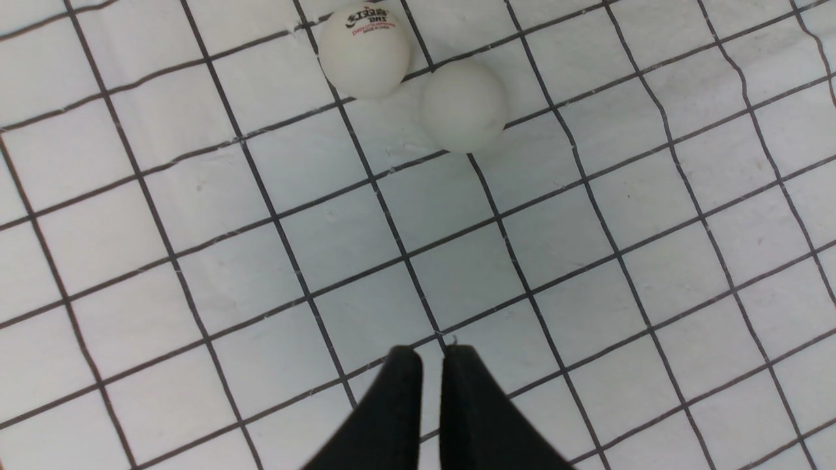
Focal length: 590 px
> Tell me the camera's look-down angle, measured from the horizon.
81°
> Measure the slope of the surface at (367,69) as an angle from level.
60°
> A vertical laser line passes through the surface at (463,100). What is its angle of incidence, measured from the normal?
20°
